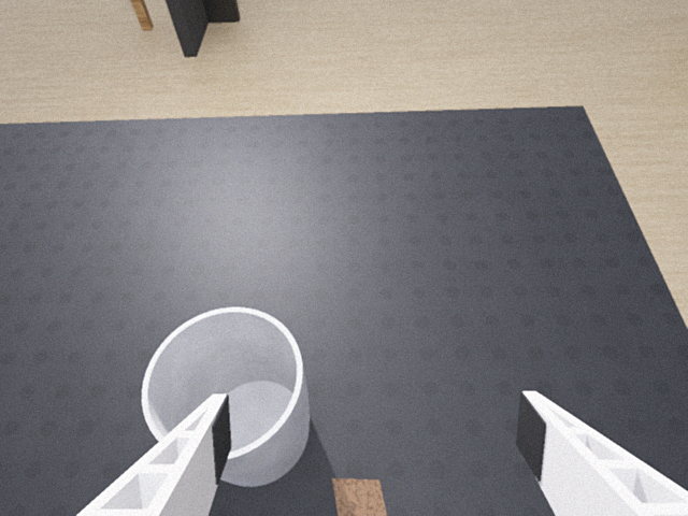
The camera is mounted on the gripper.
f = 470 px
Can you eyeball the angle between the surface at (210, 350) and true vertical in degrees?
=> 3
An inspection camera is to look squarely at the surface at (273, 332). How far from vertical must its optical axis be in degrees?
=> 89
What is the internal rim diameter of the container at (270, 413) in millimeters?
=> 114
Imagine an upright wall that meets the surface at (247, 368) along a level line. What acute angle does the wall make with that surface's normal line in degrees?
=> 84
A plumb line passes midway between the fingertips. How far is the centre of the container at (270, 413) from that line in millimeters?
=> 148
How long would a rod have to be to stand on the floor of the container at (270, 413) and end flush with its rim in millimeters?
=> 130
